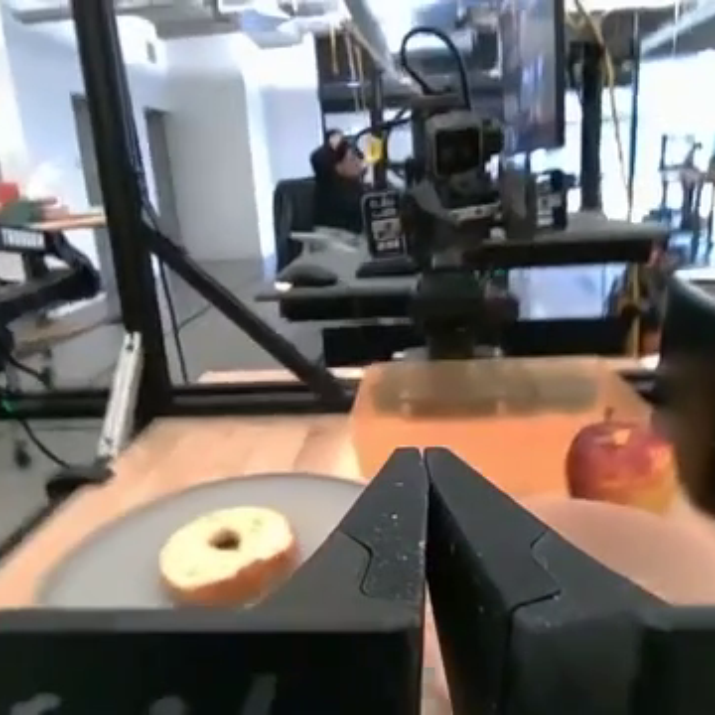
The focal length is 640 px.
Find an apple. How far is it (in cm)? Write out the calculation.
Pixel: (620, 459)
Edges: (568, 450), (673, 469)
Size in the image = sqrt((673 - 568)**2 + (469 - 450)**2) = 107 px
Actual size ~ 7.2 cm
Distance from the camera = focal length * actual size / size in the image = 640 * 7.2 / 107 = 43.1 cm
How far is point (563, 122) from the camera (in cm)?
110.7
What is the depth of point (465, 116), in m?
0.57
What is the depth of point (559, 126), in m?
1.11
